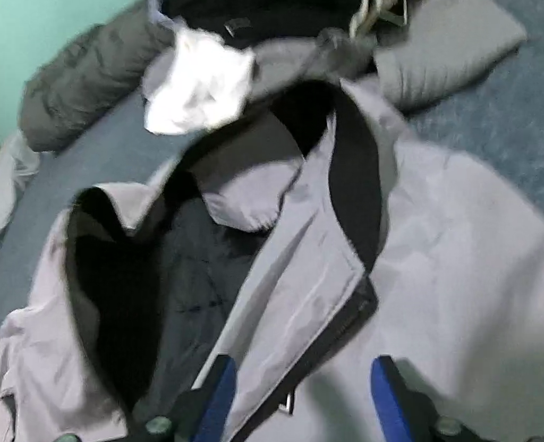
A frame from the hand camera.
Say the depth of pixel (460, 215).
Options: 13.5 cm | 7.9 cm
13.5 cm
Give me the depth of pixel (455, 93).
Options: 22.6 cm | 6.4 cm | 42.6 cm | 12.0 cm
22.6 cm
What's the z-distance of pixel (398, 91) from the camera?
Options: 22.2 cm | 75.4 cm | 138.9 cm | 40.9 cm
22.2 cm
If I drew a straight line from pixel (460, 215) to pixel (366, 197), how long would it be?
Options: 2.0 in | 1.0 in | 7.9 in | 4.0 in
2.0 in
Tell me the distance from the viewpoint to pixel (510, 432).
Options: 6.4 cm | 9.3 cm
9.3 cm
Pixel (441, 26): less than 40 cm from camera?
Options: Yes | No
Yes
